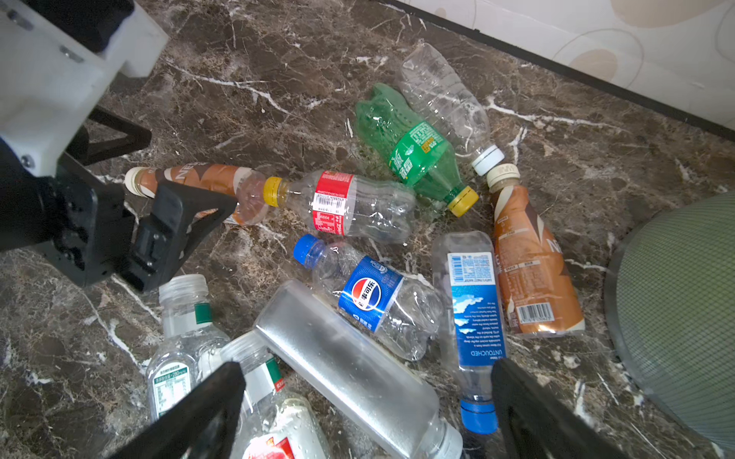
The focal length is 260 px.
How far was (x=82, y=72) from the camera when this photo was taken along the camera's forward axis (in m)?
0.12

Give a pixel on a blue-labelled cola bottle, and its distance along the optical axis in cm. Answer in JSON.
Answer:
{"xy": [369, 293], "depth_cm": 23.1}

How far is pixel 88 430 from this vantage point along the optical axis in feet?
0.87

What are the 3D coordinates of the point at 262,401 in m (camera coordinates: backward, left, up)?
(-0.230, 0.094, -0.146)

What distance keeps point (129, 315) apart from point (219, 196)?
0.717 ft

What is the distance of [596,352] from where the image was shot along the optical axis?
0.27 meters

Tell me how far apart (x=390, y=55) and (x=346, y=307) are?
0.32 m

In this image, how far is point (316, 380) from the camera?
0.22 meters

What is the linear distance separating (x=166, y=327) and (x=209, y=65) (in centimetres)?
32.6

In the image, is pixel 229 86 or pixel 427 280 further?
pixel 229 86

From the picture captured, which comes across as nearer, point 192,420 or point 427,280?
point 192,420

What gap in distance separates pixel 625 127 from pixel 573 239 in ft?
0.52

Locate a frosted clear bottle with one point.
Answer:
[349, 365]

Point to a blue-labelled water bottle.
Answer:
[475,310]

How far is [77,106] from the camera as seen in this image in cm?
12.2

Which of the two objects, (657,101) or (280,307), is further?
(657,101)

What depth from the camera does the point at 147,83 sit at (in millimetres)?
359

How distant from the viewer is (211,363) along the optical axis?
23.3 cm

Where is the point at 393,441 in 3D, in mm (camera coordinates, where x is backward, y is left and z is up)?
(-204, -21, -159)

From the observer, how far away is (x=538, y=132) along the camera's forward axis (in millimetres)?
321
